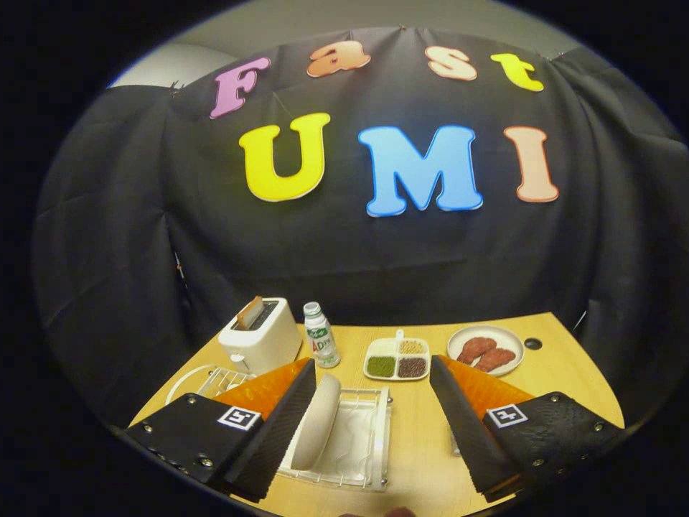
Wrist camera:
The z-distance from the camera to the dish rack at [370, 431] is 30.2 cm.
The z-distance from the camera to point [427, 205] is 60.8 cm.
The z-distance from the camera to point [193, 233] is 77.0 cm.
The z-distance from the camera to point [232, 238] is 74.7 cm.
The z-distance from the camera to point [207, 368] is 51.7 cm.
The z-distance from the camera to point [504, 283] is 62.8 cm.
